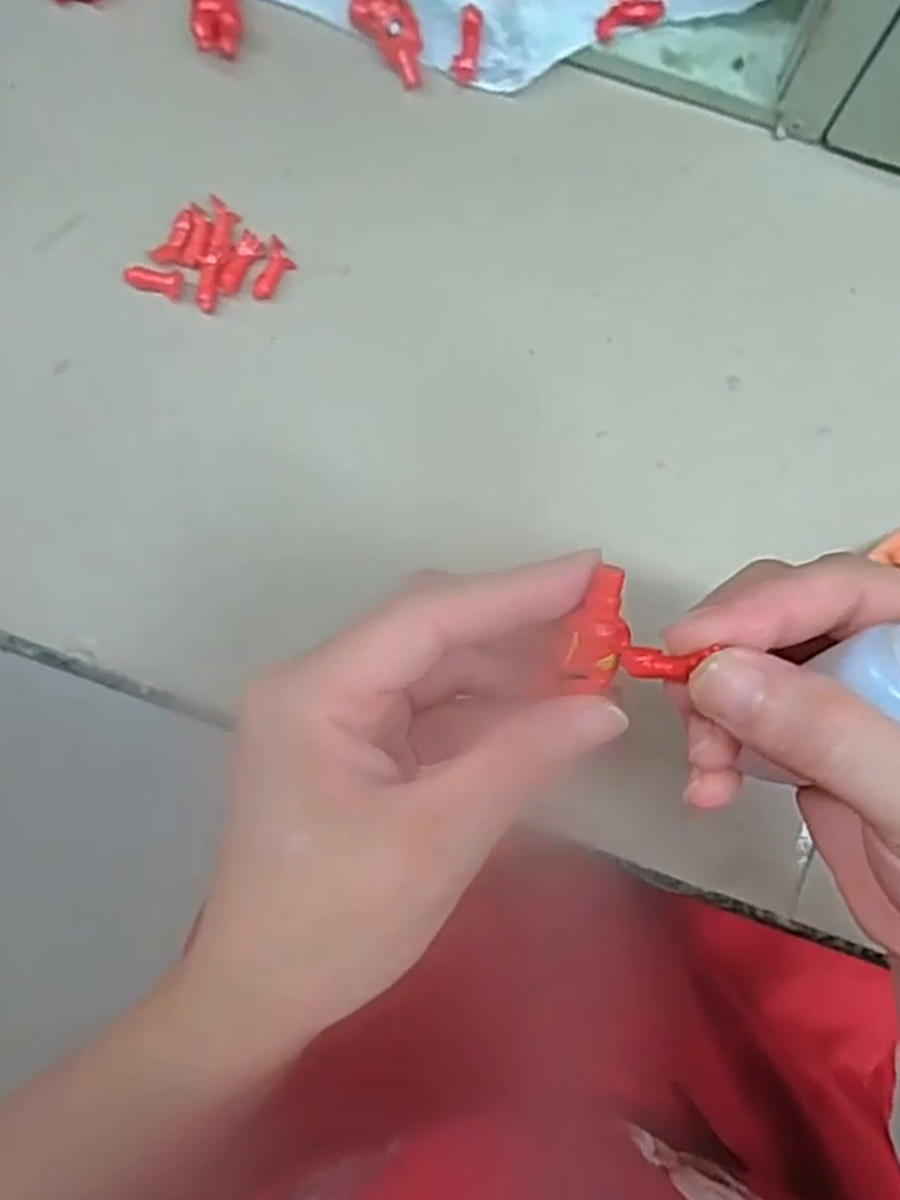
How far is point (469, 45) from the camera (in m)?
0.313
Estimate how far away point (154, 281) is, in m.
0.310
